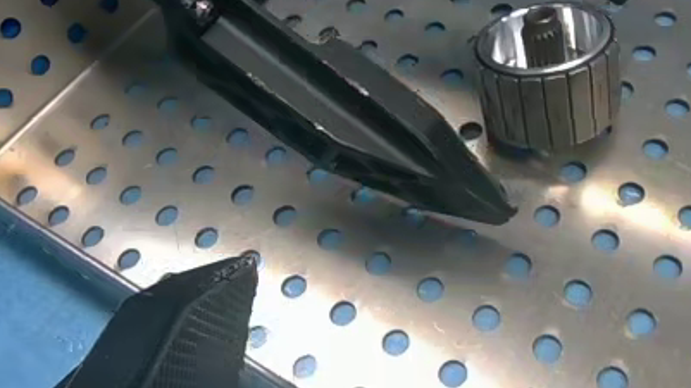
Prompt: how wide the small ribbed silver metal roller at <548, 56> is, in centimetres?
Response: 3.4 centimetres

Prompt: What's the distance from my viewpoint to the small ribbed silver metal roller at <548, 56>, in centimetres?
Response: 17.8 centimetres

